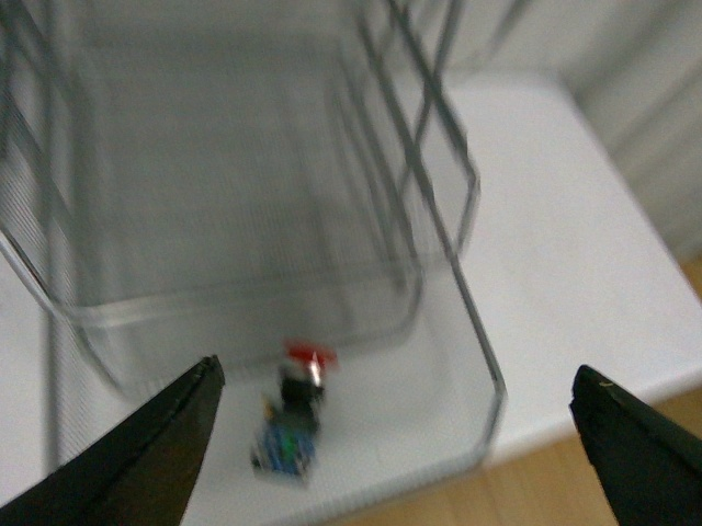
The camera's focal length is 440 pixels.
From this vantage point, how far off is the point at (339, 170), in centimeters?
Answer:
The camera is 48.8 centimeters from the point at (339, 170).
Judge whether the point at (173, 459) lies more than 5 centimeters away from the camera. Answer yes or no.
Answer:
yes
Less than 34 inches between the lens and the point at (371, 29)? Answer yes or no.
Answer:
yes
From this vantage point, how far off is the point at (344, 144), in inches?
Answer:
Depth: 19.6 inches.
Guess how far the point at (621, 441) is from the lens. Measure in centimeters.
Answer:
It's about 8.2 centimeters away.
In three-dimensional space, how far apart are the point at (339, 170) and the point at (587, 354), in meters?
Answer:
That's roughly 0.339 meters.
